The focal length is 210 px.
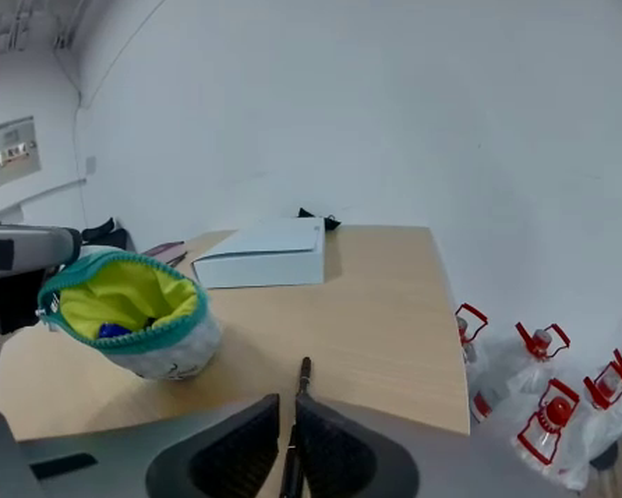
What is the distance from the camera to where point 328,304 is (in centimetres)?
29.4

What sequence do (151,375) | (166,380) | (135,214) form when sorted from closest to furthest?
(151,375), (166,380), (135,214)

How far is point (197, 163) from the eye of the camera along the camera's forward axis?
0.91 m

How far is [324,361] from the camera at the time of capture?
0.631 feet

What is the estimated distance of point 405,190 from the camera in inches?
25.11

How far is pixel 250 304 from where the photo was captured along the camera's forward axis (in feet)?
1.03

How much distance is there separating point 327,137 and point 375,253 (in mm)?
437

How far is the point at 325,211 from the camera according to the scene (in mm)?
766

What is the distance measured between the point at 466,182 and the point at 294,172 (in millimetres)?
549

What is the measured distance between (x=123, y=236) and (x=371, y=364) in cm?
201.1

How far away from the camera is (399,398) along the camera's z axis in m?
0.14

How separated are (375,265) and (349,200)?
0.37m

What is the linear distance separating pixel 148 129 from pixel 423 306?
4.862 feet

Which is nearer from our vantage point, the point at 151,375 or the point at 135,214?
the point at 151,375

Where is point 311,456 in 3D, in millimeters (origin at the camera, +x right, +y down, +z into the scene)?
(3, 91, 66)

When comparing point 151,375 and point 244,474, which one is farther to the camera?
point 151,375

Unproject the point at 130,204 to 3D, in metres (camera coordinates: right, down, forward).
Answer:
(-1.318, -0.394, 1.271)

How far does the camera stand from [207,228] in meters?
1.03

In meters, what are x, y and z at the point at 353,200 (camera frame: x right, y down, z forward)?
(0.142, -0.165, 0.713)

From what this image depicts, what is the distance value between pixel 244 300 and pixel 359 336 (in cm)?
19.4

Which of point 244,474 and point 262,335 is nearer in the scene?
point 244,474

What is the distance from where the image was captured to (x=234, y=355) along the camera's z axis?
0.687ft

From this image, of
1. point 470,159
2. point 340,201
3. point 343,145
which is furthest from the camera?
point 340,201
